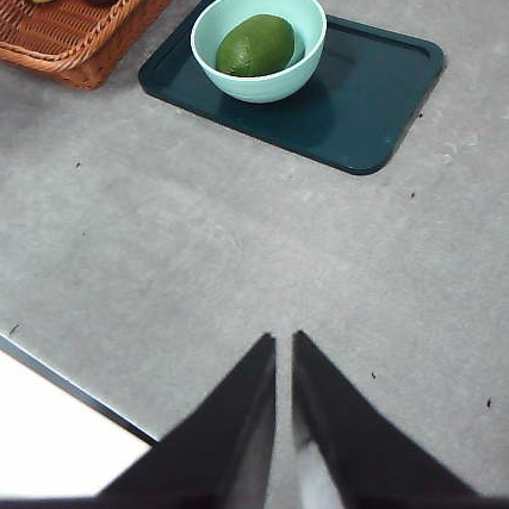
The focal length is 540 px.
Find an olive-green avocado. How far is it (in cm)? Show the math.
Position in the image: (256, 45)
Edges: (219, 45), (293, 45)
Apparent span = 293 − 219 = 74 px
True span ≈ 6.5 cm
Distance from the camera = focal length × true span ÷ apparent span = 540 × 6.5 ÷ 74 = 47.4 cm
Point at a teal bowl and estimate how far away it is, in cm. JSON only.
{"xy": [297, 11], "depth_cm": 49.6}
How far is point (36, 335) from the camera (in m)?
0.41
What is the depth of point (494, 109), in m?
0.48
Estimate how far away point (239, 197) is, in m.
0.46
